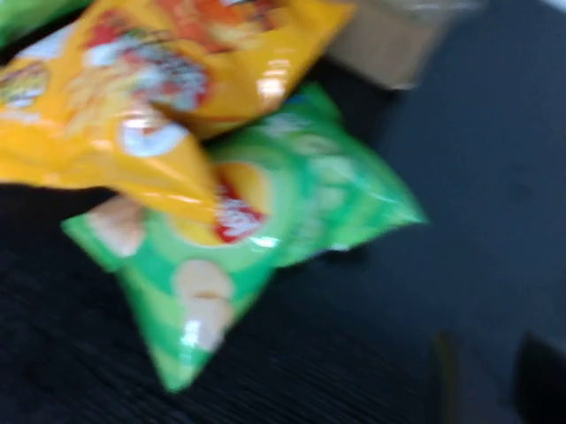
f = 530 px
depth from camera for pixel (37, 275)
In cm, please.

33.6

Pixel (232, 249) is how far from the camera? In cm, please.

31.9

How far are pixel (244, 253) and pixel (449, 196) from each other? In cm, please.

19.1

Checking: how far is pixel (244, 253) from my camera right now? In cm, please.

32.1

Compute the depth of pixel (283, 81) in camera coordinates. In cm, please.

37.5

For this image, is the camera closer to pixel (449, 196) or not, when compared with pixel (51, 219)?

No.

